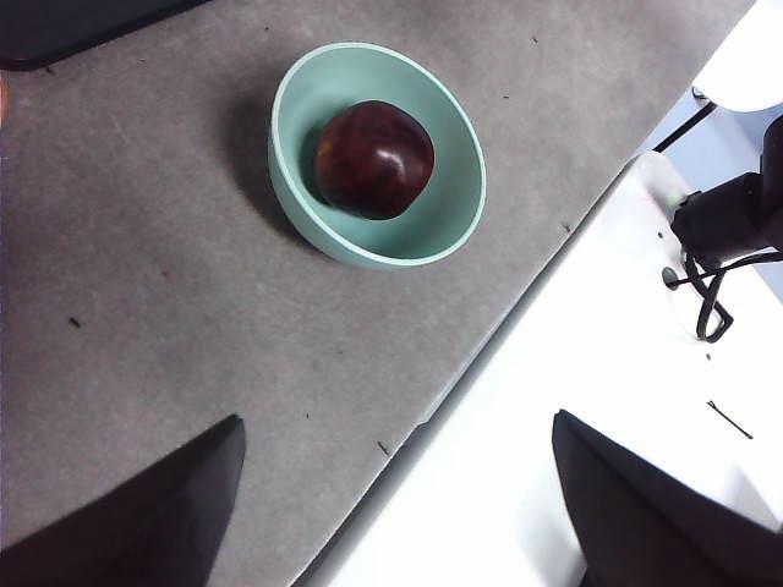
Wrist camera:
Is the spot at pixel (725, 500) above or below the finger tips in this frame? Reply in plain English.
In the frame, the spot at pixel (725, 500) is below the finger tips.
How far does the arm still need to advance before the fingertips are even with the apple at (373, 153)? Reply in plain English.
Around 0.177 metres forward.
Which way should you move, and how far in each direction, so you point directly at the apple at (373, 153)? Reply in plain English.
It needs 0.014 metres left and 0.040 metres up.
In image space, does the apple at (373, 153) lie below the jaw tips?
No.
